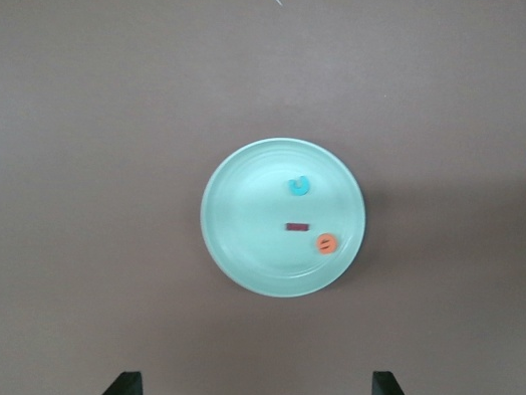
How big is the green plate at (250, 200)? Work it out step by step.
Actual size ≈ 19.7 cm
Opposite edges: (201, 218), (364, 218)
Apparent size = 364 − 201 = 163 px
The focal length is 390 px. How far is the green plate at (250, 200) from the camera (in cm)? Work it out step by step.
Depth = focal length × actual size / apparent size = 390 × 19.7 / 163 = 47.1 cm
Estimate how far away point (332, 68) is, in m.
0.45
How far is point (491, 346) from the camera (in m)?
0.52
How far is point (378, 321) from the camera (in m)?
0.52
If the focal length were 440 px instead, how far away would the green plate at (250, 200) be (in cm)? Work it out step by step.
Depth = focal length × actual size / apparent size = 440 × 19.7 / 163 = 53.2 cm
